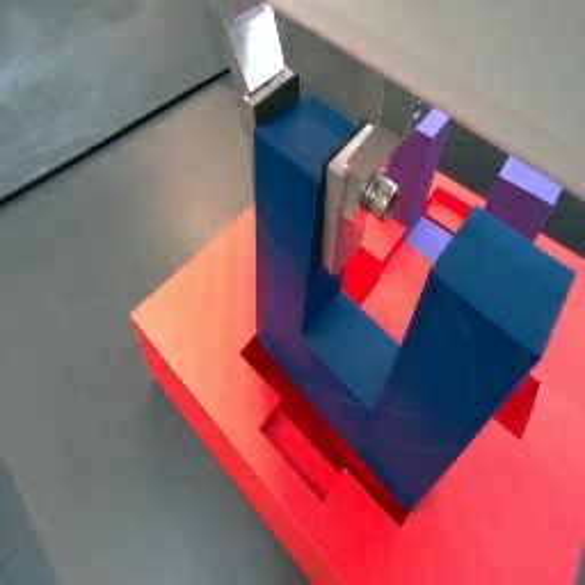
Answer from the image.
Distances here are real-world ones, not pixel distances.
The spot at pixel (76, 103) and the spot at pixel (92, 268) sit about 6 inches from each other.
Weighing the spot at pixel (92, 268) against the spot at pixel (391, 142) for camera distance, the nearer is the spot at pixel (391, 142).
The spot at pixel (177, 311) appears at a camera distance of 8 inches.
